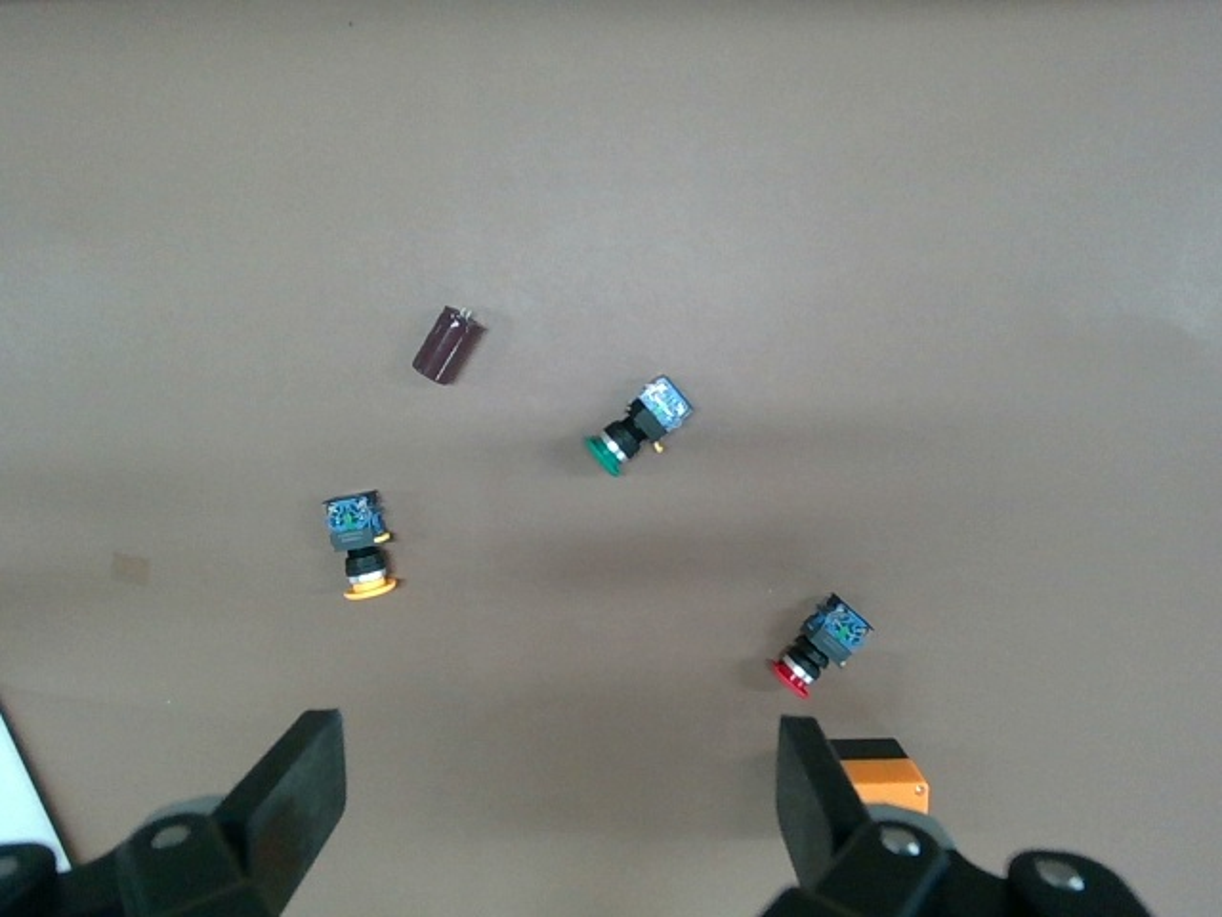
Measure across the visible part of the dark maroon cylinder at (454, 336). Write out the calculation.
Actual size ≈ 5.5 cm
Edge pixels: (430, 377), (469, 311)
Apparent size = √((469 - 430)² + (377 - 311)²) = 77 px
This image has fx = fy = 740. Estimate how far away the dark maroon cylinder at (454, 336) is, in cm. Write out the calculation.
Depth = focal length × actual size / apparent size = 740 × 5.5 / 77 = 52.9 cm
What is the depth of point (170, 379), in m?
0.565
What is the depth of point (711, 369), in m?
0.555
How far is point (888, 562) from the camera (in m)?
0.577
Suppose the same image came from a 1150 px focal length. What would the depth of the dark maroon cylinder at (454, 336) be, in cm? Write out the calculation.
Depth = focal length × actual size / apparent size = 1150 × 5.5 / 77 = 82.1 cm
